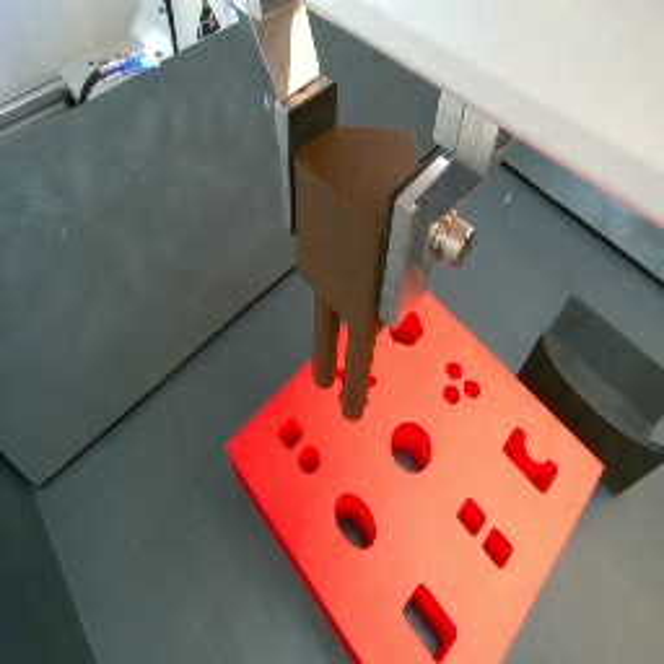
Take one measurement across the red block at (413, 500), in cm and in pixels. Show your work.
Actual size: about 22.7 cm
Edge pixels: (317, 595), (525, 392)
Size in the image = sqrt((525 - 317)^2 + (595 - 392)^2) = 291 px
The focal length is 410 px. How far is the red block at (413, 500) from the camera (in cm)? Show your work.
Distance from the camera = focal length * actual size / size in the image = 410 * 22.7 / 291 = 32.0 cm
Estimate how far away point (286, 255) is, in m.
0.484
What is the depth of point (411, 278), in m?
0.127
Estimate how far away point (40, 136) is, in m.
0.355
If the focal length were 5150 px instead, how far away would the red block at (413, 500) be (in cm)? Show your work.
Distance from the camera = focal length * actual size / size in the image = 5150 * 22.7 / 291 = 401.7 cm
